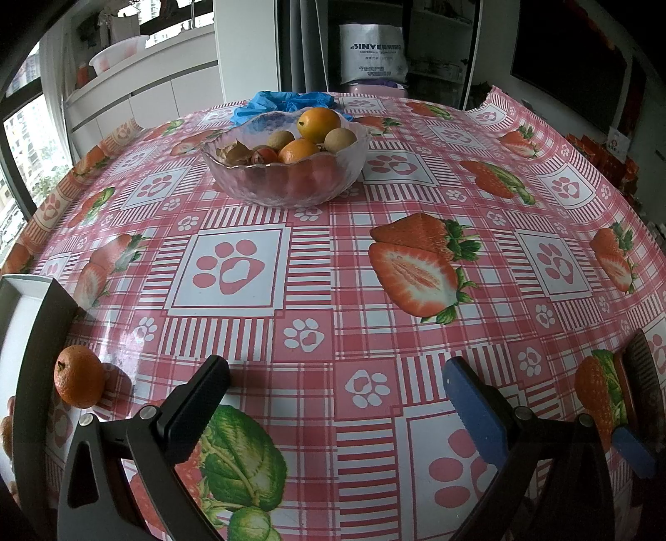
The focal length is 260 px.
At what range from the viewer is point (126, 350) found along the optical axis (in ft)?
0.375

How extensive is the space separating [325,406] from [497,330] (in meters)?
0.104

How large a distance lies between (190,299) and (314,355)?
0.083 m

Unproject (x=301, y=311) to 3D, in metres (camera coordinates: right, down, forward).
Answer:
(-0.018, 0.014, 0.134)

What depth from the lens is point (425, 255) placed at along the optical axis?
15.8cm

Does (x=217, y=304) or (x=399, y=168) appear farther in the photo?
(x=399, y=168)

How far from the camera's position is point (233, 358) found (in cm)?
11.7

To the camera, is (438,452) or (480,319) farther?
(480,319)

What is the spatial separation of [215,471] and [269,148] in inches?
8.65

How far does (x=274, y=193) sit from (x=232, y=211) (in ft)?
0.170

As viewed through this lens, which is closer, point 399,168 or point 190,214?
point 190,214

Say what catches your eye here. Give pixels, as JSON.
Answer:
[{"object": "clear glass bowl", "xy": [287, 166]}]

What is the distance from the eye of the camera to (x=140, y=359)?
0.112 m

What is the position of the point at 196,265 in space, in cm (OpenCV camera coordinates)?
(-9.2, -1.3, 15.2)

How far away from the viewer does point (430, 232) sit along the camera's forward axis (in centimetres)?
17.1

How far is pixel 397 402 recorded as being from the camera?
0.347 ft

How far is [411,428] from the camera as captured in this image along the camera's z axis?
0.098 meters

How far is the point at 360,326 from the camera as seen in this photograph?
0.129 metres
